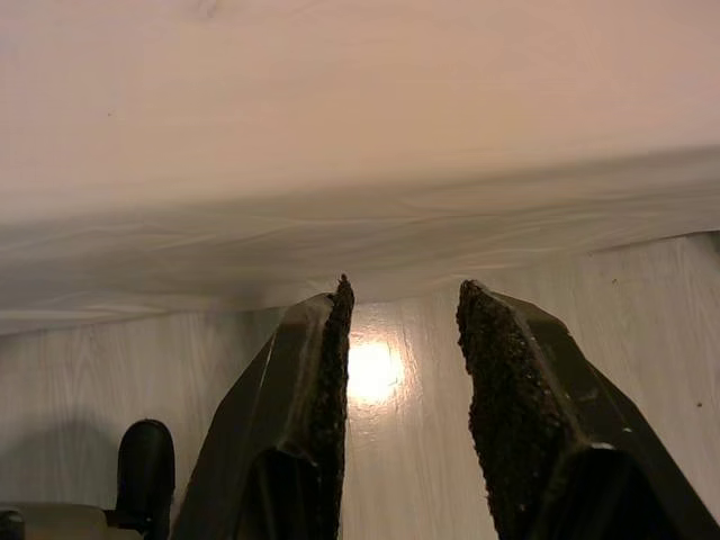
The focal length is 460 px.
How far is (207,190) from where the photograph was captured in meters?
0.256

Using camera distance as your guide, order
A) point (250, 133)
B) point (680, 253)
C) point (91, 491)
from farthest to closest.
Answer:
1. point (680, 253)
2. point (91, 491)
3. point (250, 133)

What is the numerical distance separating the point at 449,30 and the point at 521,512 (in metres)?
0.269

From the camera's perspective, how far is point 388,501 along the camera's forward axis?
644 mm

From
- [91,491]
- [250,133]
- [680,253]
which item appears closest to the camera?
[250,133]

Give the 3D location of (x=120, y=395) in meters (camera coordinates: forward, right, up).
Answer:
(0.622, -0.330, -0.179)

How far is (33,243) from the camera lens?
0.261 meters

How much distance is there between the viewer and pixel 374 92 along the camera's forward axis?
0.865ft

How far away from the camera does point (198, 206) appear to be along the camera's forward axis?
0.855 ft

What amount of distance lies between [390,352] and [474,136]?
1.529 feet

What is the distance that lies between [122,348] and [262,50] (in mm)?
523

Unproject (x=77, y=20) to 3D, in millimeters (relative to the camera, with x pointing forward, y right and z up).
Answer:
(246, -154, 133)

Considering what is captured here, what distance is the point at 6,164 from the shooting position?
23.8 centimetres

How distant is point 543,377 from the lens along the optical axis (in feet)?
0.216

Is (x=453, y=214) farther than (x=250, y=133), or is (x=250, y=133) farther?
(x=453, y=214)

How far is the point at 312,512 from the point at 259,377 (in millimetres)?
21

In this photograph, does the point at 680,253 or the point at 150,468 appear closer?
the point at 150,468

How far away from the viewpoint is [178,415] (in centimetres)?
62.3

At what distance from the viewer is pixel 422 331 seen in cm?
68.5

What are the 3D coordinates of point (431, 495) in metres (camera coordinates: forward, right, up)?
(0.649, 0.101, -0.329)

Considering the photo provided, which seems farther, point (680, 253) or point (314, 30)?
point (680, 253)

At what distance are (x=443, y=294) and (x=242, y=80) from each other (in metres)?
0.519

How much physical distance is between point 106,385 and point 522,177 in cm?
60.6
